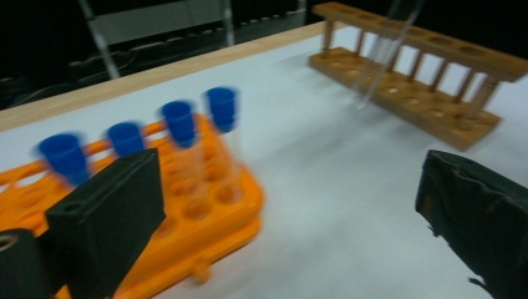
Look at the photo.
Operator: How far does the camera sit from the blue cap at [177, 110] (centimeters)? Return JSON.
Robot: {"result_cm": 12.4}
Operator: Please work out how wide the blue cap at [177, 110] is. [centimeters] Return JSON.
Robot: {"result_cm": 1.1}
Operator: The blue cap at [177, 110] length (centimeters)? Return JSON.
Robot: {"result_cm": 2.3}
